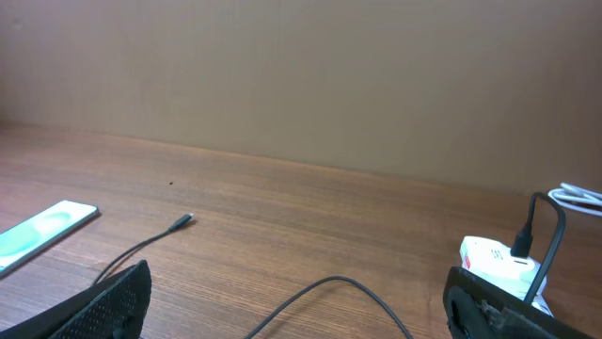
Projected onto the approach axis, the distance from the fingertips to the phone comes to 23.9 centimeters.
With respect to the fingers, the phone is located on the left.
